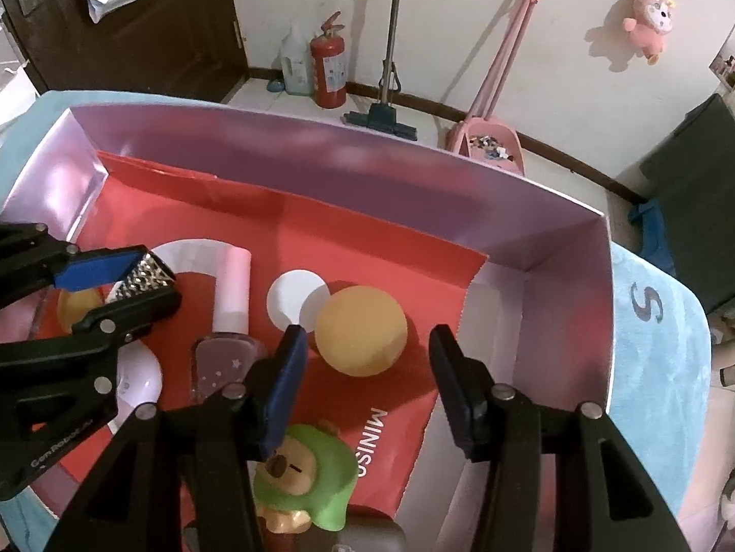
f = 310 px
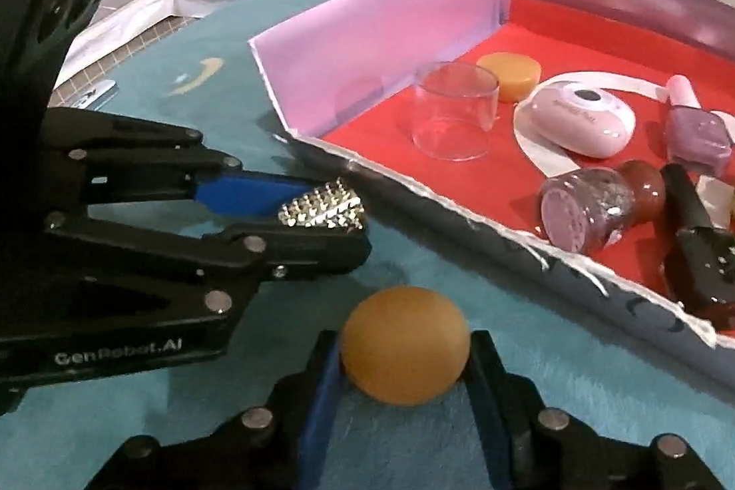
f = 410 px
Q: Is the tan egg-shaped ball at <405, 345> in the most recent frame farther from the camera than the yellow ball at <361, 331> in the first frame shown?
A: No
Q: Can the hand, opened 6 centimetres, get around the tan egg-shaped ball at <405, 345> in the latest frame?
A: Yes
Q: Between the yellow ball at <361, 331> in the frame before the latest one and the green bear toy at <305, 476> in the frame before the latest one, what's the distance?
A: 6.2 centimetres
